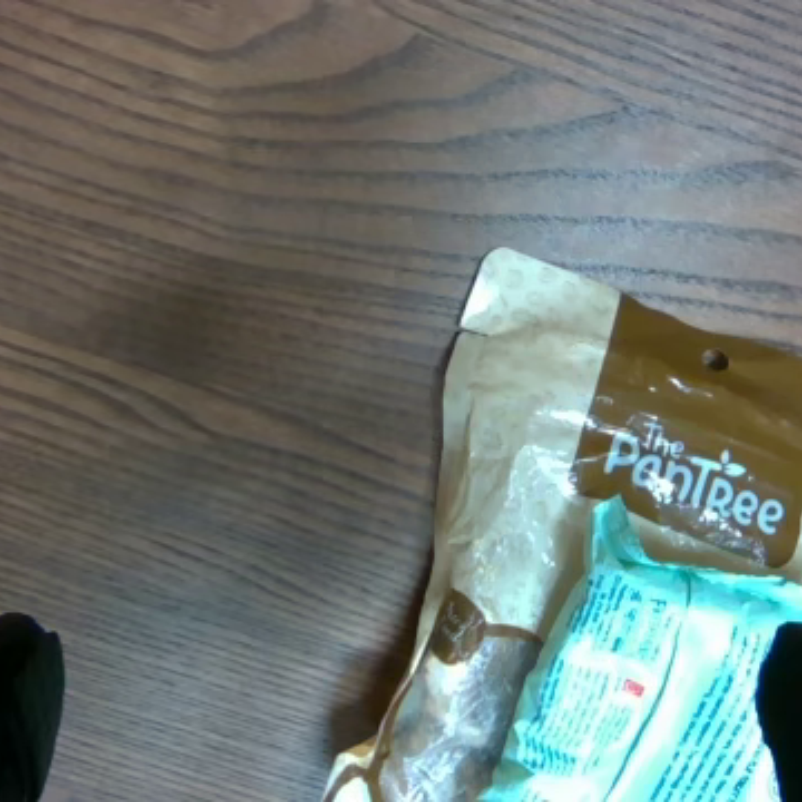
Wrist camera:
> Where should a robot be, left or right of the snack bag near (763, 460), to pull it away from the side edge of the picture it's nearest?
Left.
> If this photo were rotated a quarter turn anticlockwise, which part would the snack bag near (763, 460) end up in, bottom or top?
Top.
